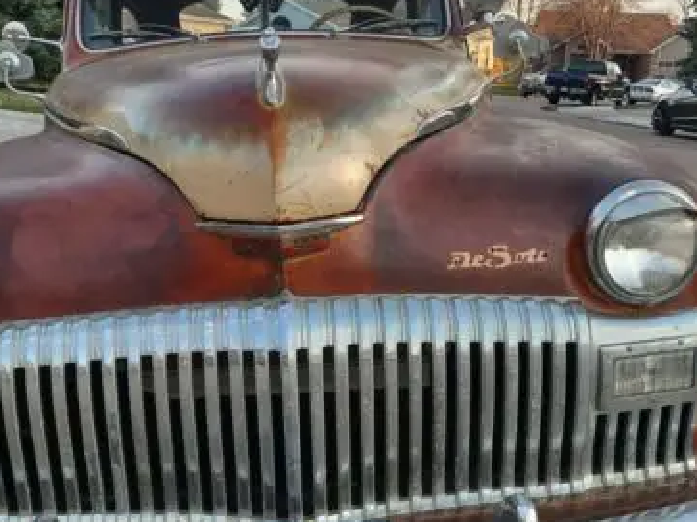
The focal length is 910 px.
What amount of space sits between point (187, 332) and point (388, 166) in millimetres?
613

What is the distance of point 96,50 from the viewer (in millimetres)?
3420

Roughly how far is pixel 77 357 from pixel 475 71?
1.71 metres

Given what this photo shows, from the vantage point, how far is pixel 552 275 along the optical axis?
6.55 feet

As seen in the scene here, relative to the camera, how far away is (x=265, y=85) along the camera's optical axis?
6.60ft

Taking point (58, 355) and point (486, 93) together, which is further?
point (486, 93)

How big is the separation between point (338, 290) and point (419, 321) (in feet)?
0.60

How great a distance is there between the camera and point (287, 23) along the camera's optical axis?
3.44 meters

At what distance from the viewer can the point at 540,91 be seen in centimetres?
3906

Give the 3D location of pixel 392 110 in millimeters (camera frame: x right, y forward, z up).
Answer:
(105, 2173, 359)

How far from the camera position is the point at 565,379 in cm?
194

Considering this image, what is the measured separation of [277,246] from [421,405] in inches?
17.5

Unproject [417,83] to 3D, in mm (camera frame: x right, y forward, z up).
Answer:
(180, 2392, 465)

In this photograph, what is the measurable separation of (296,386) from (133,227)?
51 cm

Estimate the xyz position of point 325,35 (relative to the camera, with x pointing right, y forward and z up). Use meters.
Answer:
(-0.08, 3.23, 0.80)

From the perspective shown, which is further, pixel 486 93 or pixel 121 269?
pixel 486 93

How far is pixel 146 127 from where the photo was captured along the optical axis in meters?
2.15

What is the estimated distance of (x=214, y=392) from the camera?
5.91 feet

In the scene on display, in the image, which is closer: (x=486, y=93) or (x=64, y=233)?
(x=64, y=233)

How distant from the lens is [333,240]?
1.93 meters

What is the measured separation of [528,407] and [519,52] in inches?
89.1
